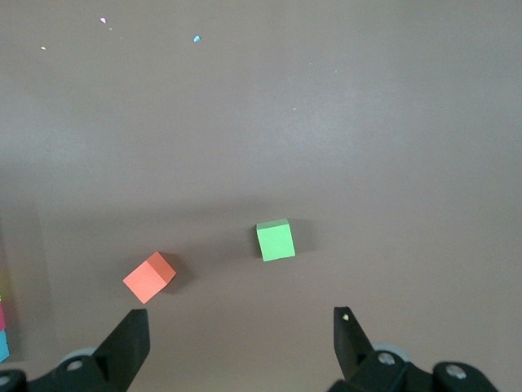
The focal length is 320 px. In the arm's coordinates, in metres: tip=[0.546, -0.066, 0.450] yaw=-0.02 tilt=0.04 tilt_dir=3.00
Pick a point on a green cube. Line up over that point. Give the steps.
Green cube: pixel (275, 240)
Where the gripper would land: (265, 201)
Error right in the image ~ 0.020 m
Error up in the image ~ -0.062 m
Image right, in the arm's axes = (cos(yaw), sin(yaw)) = (cos(-0.02), sin(-0.02)) = (1.000, -0.020)
Image up, in the arm's axes = (-sin(yaw), cos(yaw)) = (0.020, 1.000)
Move = error right * image right + error up * image up = 0.020 * (1.000, -0.020) + (-0.062) * (0.020, 1.000) = (0.019, -0.062) m
Goal = tip + move = (0.546, -0.066) + (0.019, -0.062) = (0.565, -0.128) m
Distance to move = sqrt(0.019**2 + (-0.062)**2) = 0.065 m
Lined up before moving (within 0.02 m)? 0.065 >= 0.02, so no
